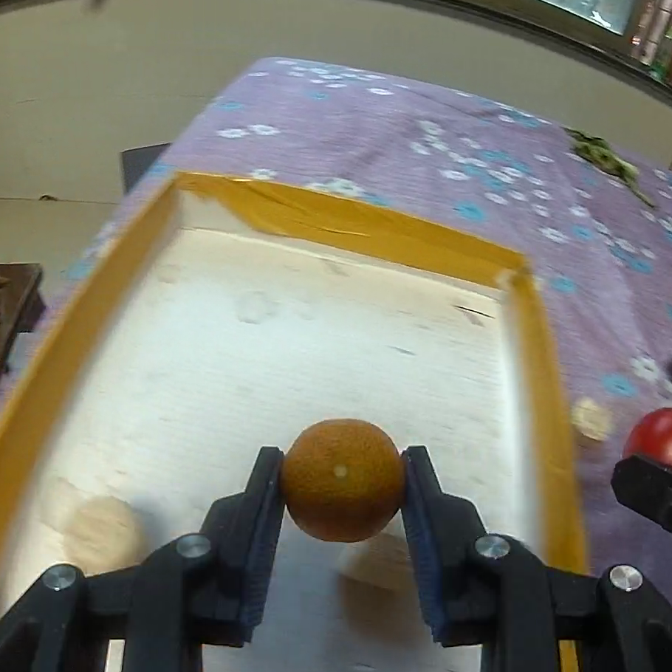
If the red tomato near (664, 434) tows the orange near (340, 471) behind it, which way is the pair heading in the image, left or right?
right
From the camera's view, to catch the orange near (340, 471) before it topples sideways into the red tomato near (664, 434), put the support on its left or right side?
right
